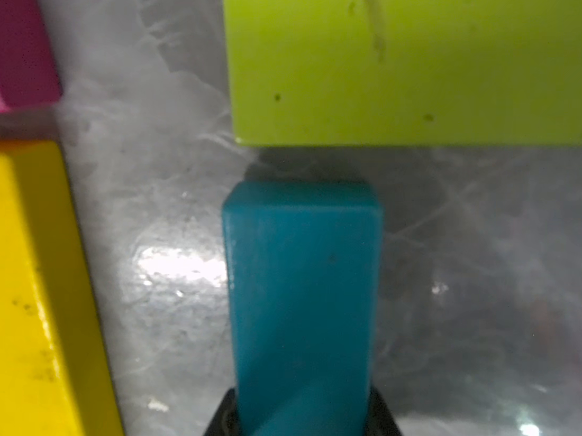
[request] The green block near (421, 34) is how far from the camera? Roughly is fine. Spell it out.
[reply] Fifty-one millimetres.
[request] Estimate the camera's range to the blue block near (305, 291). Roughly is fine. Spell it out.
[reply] Sixty-five millimetres.
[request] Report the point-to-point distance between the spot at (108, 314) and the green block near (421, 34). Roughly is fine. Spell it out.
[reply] Ninety-one millimetres.
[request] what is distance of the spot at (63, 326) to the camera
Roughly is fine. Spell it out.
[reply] Eighty-two millimetres.
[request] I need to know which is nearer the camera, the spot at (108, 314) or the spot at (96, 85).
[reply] The spot at (96, 85).
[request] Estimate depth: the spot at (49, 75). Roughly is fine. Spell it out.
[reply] Seventy millimetres.
